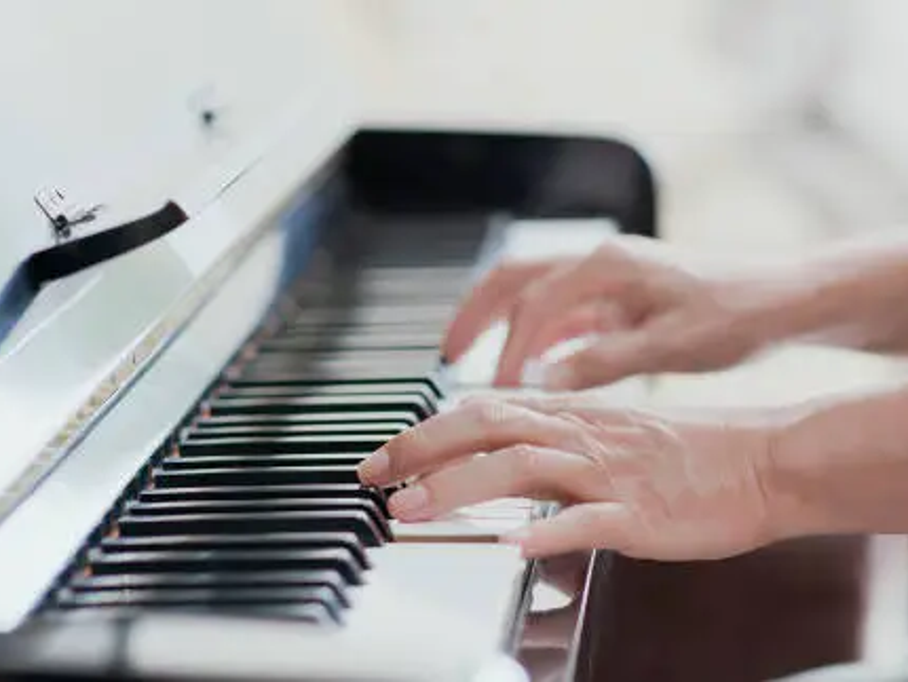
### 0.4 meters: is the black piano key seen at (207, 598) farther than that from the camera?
Yes.

